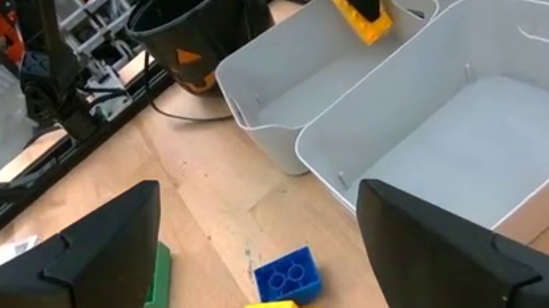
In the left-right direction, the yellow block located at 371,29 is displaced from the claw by 14.4 cm right.
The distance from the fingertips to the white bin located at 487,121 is 31.1 cm.
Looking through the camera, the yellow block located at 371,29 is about 43.0 cm away.
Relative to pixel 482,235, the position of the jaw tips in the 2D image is higher.
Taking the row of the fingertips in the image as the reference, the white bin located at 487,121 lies above it.
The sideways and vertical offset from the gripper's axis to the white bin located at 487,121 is 20.6 cm right and 6.2 cm down.
